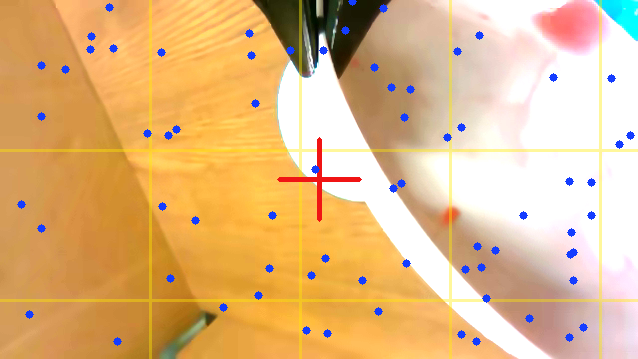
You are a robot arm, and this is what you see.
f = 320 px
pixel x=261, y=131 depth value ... 48.2 cm
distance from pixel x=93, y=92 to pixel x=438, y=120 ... 83.4 cm
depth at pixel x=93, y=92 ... 71.6 cm
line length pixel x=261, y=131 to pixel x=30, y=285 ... 54.5 cm
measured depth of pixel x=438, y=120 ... 11.4 cm
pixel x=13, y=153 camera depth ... 60.3 cm
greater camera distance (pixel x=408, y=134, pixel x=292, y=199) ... Pixel x=292, y=199
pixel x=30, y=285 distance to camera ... 60.3 cm
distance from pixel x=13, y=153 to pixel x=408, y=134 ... 78.7 cm
